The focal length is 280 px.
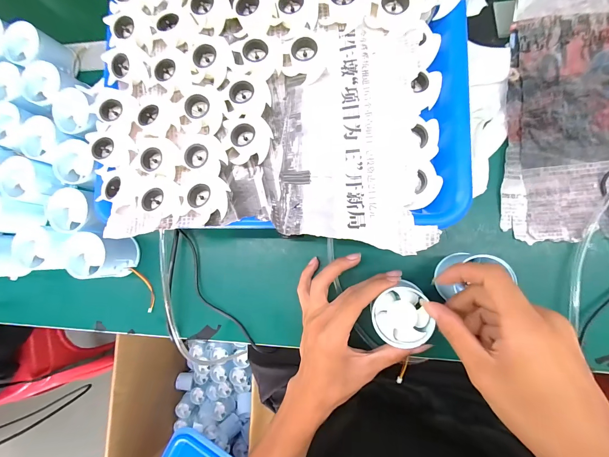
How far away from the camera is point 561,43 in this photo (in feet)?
0.939

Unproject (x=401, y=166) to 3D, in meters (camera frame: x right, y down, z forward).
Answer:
(0.079, -0.050, 0.225)

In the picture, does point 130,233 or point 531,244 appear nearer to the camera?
point 130,233

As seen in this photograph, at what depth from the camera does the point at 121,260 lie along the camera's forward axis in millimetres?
328

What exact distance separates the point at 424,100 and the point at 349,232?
0.127m

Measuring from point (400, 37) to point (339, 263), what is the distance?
204 millimetres

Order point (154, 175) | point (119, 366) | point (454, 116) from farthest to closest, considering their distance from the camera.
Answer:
point (119, 366) → point (154, 175) → point (454, 116)

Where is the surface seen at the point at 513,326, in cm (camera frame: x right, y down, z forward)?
(12.5, 5.8, 16.6)

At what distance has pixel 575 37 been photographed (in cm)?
28.6

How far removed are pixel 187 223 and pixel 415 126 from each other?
0.210 metres

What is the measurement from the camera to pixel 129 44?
25.9 cm

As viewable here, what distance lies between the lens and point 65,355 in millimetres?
727

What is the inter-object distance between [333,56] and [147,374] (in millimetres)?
898

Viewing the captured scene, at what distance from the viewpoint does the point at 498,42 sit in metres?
0.299

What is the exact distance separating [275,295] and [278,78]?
22.5cm

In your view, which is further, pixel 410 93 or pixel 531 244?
pixel 531 244

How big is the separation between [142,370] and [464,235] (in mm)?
851

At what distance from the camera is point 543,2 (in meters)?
0.280

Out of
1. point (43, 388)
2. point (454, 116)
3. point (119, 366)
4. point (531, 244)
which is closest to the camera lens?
point (454, 116)

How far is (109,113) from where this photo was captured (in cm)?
26.4

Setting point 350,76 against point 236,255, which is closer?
point 350,76

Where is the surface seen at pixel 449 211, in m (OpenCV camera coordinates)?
(0.112, -0.013, 0.216)

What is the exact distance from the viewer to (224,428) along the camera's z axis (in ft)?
2.682
